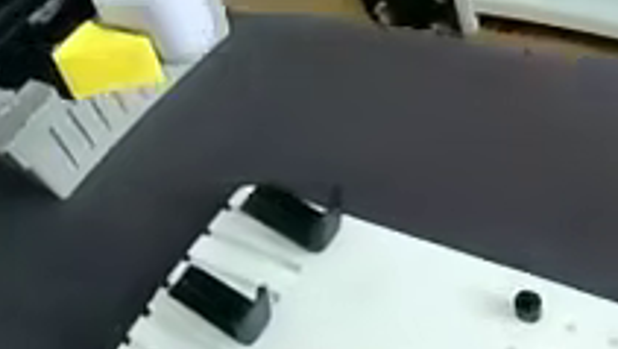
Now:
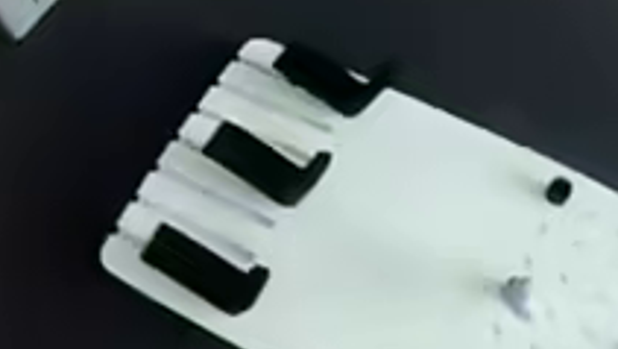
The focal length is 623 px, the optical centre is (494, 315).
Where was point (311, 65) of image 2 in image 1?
[276, 202]
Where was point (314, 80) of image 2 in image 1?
[279, 217]
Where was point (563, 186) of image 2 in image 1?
[531, 300]
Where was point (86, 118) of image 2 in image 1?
[103, 267]
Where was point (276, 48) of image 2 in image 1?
[250, 190]
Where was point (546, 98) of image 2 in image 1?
[530, 204]
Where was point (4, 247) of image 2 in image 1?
out of view
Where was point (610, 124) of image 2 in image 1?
[605, 222]
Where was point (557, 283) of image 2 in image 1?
out of view
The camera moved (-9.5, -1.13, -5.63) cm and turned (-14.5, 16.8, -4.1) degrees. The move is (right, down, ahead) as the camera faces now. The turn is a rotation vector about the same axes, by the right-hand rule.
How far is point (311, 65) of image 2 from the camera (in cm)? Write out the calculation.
In image 1: (276, 202)
Lens distortion: too large to triangulate
Estimated depth ~ 29.5 cm
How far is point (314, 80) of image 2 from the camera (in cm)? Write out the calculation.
In image 1: (279, 217)
Lens distortion: too large to triangulate
Estimated depth ~ 29.7 cm
